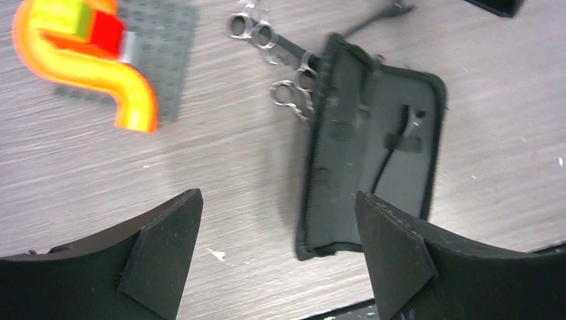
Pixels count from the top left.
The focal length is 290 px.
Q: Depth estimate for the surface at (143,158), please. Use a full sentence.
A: Measured from the camera, the surface at (143,158) is 32 cm away.
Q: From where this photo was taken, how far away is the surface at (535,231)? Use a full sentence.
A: Relative to the camera, the surface at (535,231) sits at a depth of 35 cm.
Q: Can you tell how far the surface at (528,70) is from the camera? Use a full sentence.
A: The surface at (528,70) is at a depth of 34 cm.
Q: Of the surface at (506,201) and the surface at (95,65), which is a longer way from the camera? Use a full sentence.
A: Of the two, the surface at (506,201) and the surface at (95,65), the farther is the surface at (506,201).
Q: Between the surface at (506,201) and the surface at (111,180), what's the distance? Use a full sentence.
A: Taking depth into account, the surface at (506,201) and the surface at (111,180) are 46 cm apart.
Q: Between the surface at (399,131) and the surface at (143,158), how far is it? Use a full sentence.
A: distance from the surface at (143,158) to the surface at (399,131) is roughly 29 cm
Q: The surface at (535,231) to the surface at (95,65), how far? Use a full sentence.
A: The surface at (95,65) lies at a distance from the surface at (535,231) of about 53 cm.
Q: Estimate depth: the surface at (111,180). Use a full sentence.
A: The z-distance from the camera to the surface at (111,180) is 32 cm.
